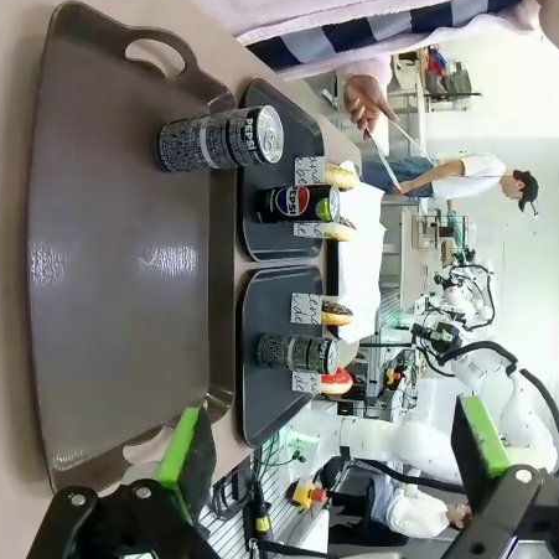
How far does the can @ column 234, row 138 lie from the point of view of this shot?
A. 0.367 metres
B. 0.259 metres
A
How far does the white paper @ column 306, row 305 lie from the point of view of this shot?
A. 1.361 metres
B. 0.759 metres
B
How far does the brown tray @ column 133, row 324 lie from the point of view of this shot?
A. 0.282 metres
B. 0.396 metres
B
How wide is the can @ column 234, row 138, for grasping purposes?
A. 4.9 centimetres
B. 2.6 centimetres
A
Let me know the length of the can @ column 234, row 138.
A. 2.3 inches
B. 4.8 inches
B
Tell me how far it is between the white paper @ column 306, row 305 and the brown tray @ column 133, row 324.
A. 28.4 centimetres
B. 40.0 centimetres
B
